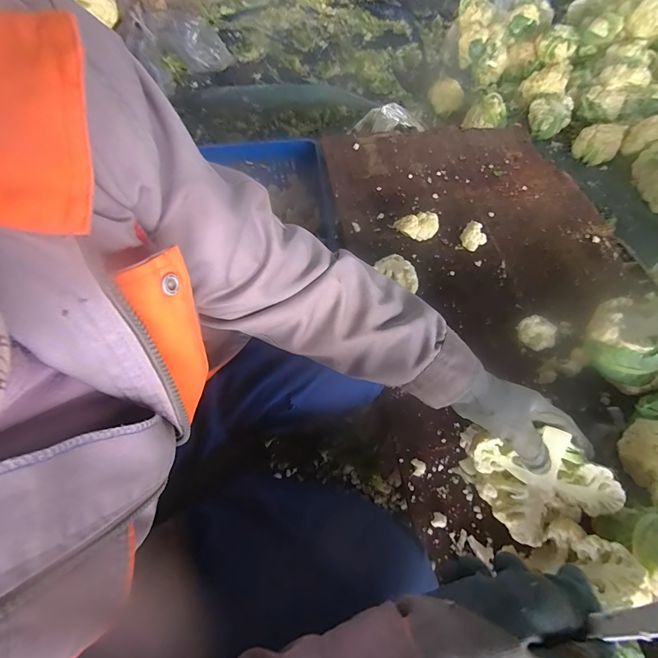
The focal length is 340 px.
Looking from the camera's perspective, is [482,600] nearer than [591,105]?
Yes

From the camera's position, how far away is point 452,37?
181.4 centimetres

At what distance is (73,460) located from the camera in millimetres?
158

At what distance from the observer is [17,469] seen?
139 millimetres

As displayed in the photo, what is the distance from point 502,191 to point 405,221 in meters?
0.259

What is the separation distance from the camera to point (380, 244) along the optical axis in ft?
2.147

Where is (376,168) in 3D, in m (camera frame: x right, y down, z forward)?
(0.107, -0.358, 0.768)

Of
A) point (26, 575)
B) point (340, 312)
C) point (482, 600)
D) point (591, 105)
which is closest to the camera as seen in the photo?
point (26, 575)

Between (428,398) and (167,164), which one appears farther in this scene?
(428,398)

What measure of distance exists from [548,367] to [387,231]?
361mm

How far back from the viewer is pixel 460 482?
0.426m

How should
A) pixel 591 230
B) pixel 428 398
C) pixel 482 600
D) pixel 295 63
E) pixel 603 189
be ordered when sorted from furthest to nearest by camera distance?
pixel 295 63 > pixel 603 189 > pixel 591 230 > pixel 428 398 > pixel 482 600

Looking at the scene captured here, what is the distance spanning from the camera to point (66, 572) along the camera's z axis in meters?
0.151

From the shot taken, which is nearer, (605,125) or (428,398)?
(428,398)

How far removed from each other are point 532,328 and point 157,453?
0.494 metres

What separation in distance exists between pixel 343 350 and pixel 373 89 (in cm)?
177.4

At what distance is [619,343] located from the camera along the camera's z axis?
42.4 centimetres

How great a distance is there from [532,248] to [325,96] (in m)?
1.365

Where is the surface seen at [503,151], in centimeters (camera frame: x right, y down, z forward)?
(39.5, -40.2, 78.2)

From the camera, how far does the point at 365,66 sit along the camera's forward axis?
1.807 m

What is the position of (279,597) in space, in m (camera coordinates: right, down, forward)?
(-0.038, 0.206, 0.264)

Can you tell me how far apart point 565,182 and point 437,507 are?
0.708 meters

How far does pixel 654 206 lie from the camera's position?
1.063 metres
